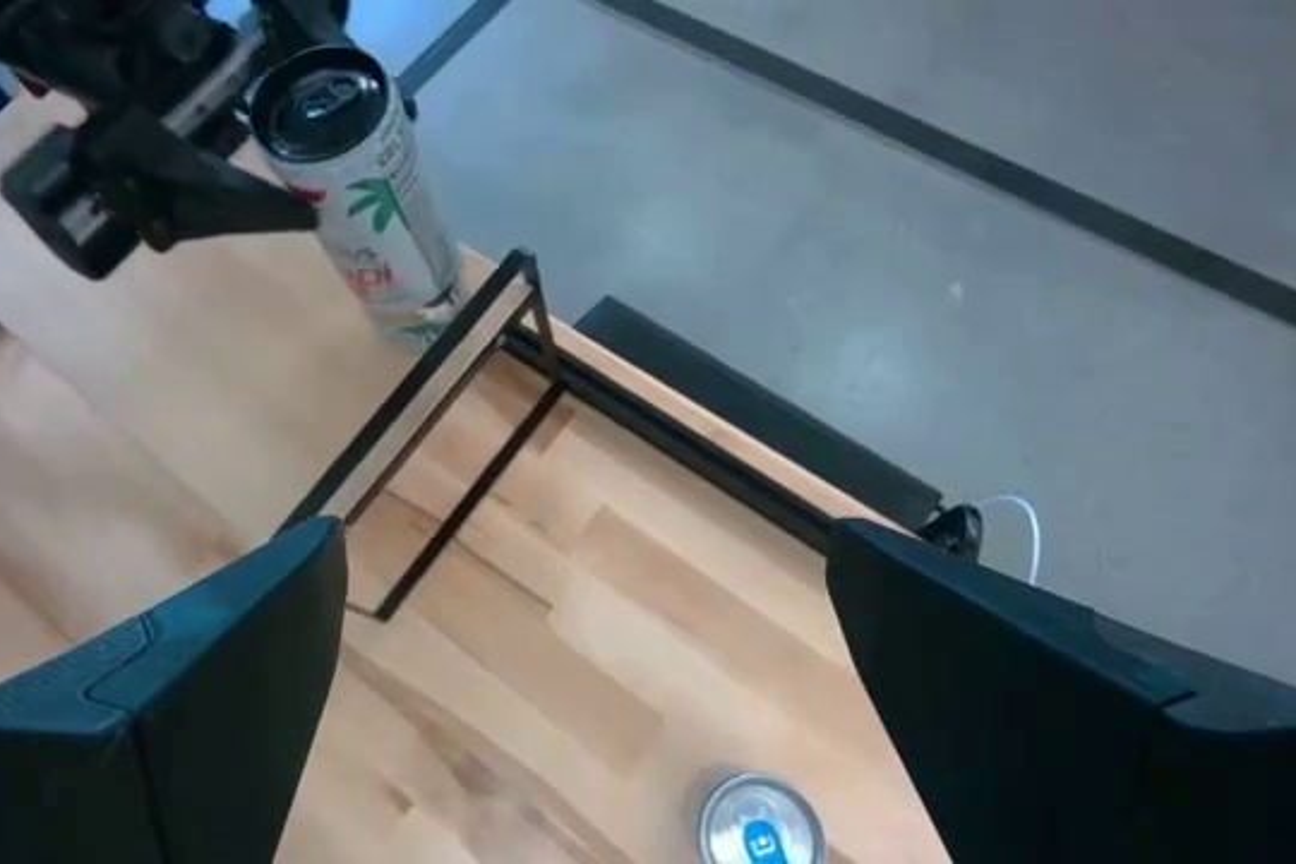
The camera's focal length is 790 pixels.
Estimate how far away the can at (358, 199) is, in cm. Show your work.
Physical size ≈ 5.1 cm
Edge pixels: (317, 226), (418, 161)
Size in pixels = √((418 - 317)² + (226 - 161)²) = 120 px
Distance from the camera = focal length · physical size / size in pixels = 790 · 5.1 / 120 = 33.6 cm
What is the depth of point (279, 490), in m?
0.406
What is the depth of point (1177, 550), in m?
1.238
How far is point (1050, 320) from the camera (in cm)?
141.5
